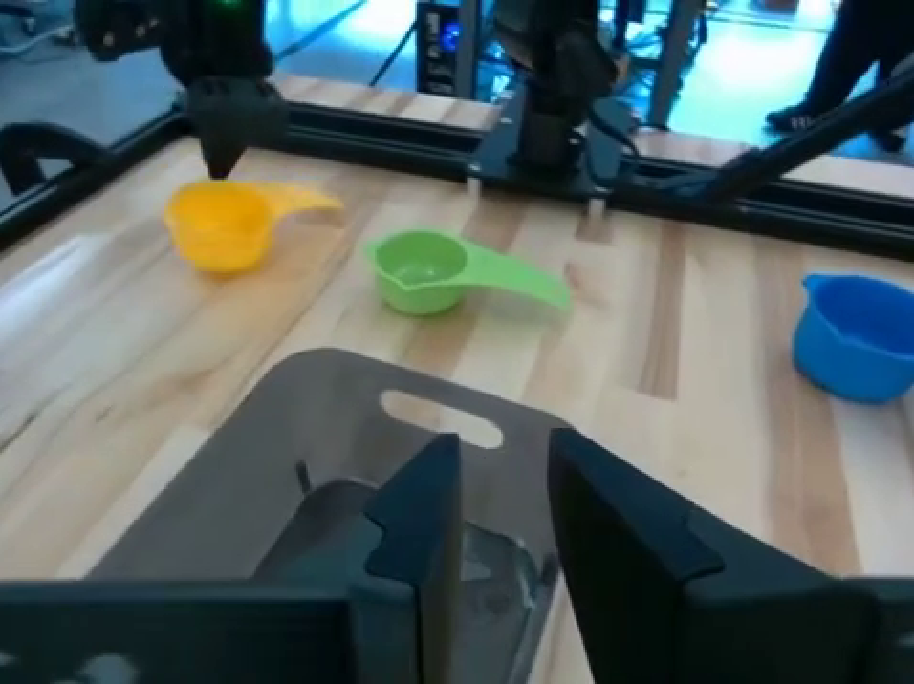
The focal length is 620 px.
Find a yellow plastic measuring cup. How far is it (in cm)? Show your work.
Position in the image: (224, 213)
Edge pixels: (250, 268), (254, 184)
Span in pixels = sqrt((254 - 250)^2 + (268 - 184)^2) = 84 px
True span ≈ 6.8 cm
Distance = focal length * true span / span in pixels = 620 * 6.8 / 84 = 50.2 cm
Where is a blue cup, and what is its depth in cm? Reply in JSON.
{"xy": [857, 352], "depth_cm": 35.2}
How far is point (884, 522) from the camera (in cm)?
30.5
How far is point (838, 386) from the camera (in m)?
0.371
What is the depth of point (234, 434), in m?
0.241
